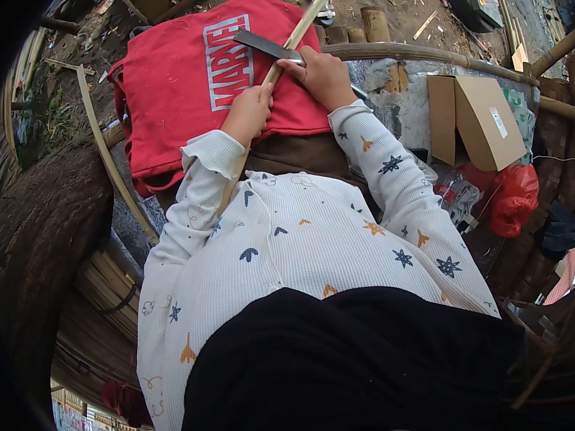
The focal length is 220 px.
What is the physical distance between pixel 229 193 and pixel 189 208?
0.243ft

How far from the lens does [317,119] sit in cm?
33.6

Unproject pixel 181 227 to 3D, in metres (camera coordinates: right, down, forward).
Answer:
(-0.151, 0.017, 0.286)

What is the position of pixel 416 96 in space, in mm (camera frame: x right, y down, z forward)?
(338, -328, 457)

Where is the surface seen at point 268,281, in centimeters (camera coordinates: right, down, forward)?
(-1.7, 5.6, 18.3)

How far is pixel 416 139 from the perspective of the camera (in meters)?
0.532

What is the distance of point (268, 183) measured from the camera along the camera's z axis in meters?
0.293

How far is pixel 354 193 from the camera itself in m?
0.337

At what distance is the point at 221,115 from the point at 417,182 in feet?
1.069

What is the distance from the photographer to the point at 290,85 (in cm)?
30.9

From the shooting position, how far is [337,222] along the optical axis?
0.768 ft

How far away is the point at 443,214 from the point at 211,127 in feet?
1.263

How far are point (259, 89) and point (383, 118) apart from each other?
34.8 cm

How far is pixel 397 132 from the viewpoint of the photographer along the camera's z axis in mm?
498

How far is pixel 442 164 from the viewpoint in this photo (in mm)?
623

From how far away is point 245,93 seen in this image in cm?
28.3

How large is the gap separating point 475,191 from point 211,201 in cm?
83.2

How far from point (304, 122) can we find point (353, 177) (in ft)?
0.549
